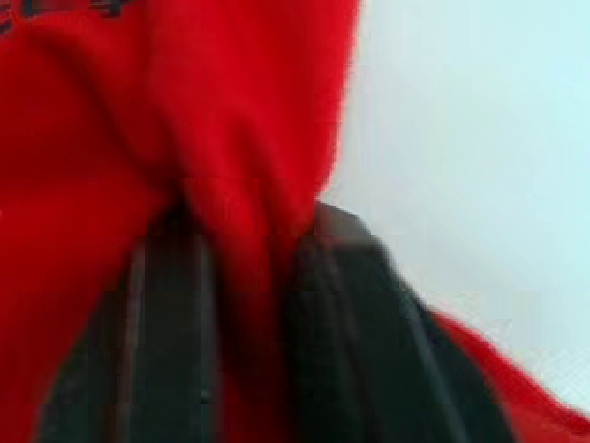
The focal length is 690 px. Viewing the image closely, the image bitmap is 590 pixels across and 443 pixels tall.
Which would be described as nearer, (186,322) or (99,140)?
(186,322)

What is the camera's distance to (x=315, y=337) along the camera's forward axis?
0.234 ft

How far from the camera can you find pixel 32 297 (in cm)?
9.2

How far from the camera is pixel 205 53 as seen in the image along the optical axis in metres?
0.081

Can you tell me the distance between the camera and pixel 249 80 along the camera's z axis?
8.3cm

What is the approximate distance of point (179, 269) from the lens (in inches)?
2.84

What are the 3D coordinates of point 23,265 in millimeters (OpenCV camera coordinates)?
(-37, 6, 93)

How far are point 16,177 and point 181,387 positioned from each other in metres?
0.048

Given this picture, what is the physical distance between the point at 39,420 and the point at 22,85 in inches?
1.91

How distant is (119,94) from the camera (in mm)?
87

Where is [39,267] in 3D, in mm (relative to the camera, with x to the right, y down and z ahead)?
(-35, 6, 92)

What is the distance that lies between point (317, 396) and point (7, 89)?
0.058 m

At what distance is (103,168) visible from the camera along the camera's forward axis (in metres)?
0.094

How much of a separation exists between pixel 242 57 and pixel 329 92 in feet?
0.038

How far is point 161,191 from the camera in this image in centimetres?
8.9

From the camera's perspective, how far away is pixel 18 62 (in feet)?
0.296

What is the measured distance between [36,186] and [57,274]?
0.013 metres

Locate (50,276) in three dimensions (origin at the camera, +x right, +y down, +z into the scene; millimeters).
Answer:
(-33, 7, 92)
